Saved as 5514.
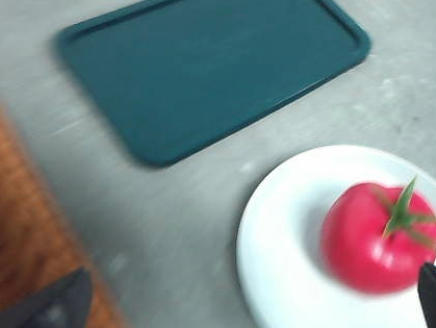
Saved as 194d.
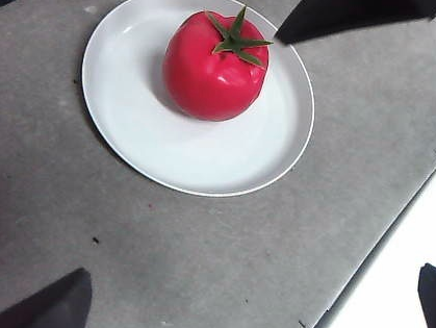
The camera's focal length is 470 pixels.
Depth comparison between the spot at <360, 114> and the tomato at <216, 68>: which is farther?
The spot at <360, 114>.
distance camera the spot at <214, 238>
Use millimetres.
350 mm.
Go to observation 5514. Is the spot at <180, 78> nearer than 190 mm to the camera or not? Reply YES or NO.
NO.
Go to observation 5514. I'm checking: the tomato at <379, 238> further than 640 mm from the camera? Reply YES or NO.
NO.
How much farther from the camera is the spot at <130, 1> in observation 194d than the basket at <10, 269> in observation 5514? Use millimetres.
67 mm.
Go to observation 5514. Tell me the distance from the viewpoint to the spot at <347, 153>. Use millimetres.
385 mm.
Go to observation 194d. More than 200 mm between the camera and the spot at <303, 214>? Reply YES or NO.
YES.
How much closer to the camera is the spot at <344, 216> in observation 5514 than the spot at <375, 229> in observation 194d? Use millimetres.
86 mm.
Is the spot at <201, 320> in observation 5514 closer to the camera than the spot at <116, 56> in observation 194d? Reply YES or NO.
YES.
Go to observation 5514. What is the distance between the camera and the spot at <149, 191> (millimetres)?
369 mm.
